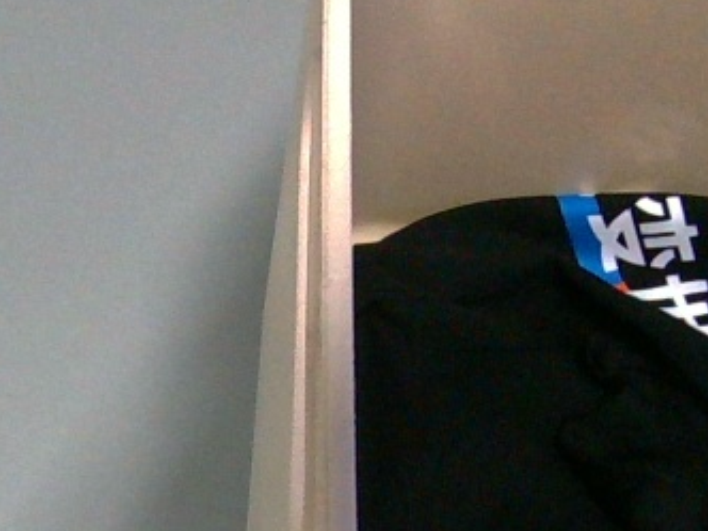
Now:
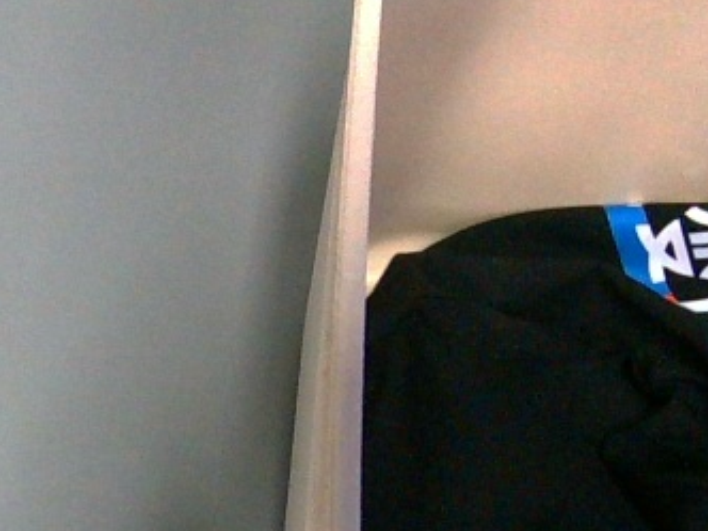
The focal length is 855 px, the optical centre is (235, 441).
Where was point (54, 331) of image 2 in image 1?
[103, 138]
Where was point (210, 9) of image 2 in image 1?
out of view
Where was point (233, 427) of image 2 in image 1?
[246, 209]
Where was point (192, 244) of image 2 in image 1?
[212, 74]
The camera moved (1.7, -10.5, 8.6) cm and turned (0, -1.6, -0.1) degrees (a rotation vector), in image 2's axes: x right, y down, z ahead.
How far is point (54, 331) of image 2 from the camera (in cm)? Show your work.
Same point in image 1: (103, 138)
Lens distortion: small
Corrected for the turn = (103, 138) rotated by (0, 1.6, 0.1) degrees = (128, 139)
Parallax in y = 139 - 331 = -192 px
Pixels from centre = 139 - 441 = -302 px
Depth = (focal length × move down - pixels from centre × move ahead) / parallax = (855 × (-10.5) - (-302) × 8.6) / (-192) = (-8977.5 - (-2597.2)) / (-192) = -6380.3 / (-192) = 33.2 cm
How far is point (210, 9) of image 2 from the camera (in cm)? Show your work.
Same point in image 1: out of view, so can't triangulate
Estimated depth ≈ 36.7 cm
